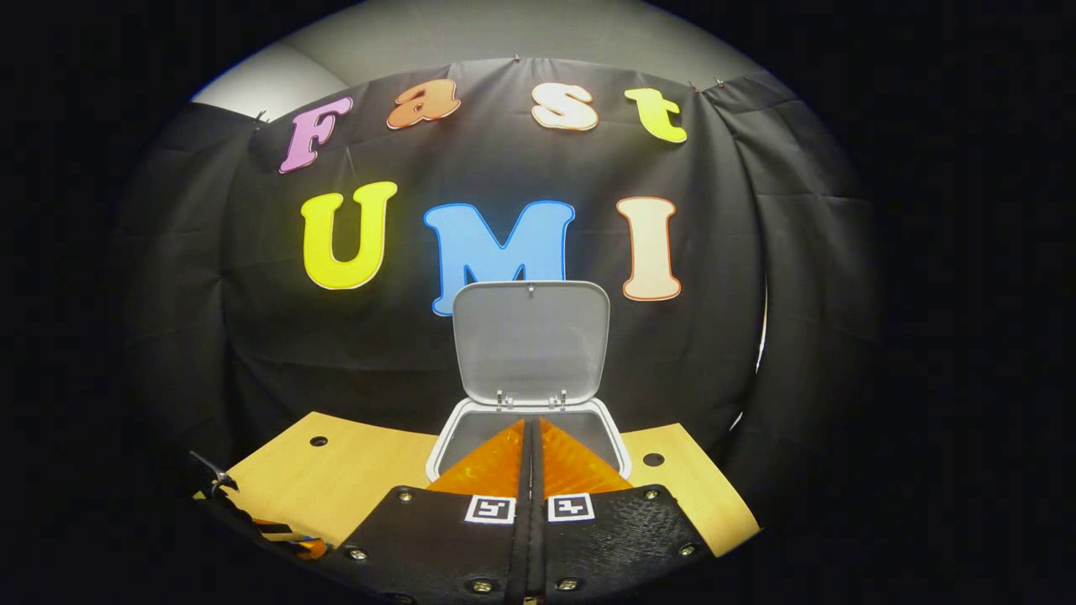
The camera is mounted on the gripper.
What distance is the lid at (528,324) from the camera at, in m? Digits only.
0.331
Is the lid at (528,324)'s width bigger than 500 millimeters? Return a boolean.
false
